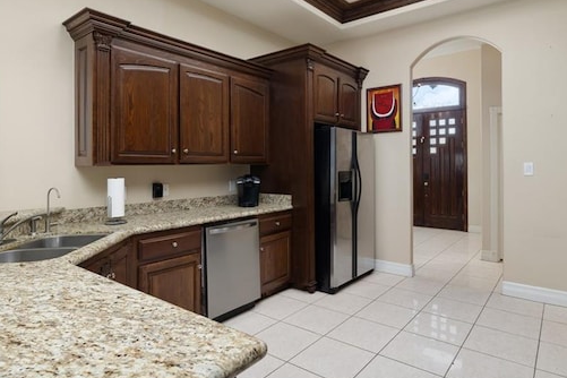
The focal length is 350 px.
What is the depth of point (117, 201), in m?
2.506
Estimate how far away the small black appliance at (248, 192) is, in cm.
336.5
